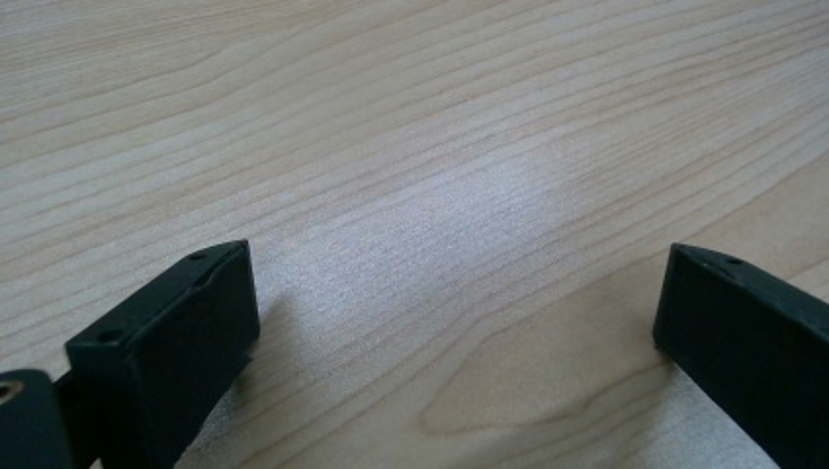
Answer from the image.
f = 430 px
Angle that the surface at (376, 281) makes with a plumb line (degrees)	90
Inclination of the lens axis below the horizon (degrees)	64
